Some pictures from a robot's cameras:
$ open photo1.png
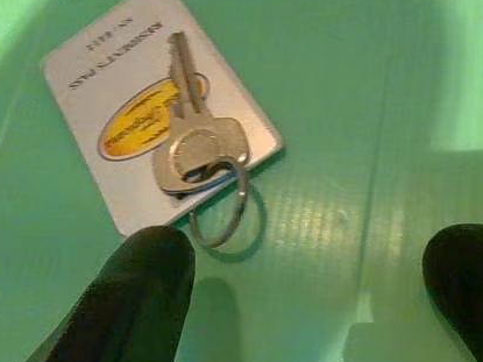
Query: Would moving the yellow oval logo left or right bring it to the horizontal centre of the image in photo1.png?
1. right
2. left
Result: 1
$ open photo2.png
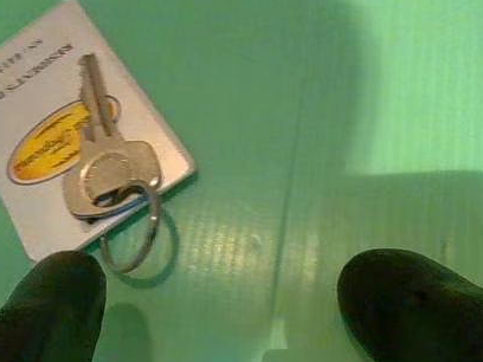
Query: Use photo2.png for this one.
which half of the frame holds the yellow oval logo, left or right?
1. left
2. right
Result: 1
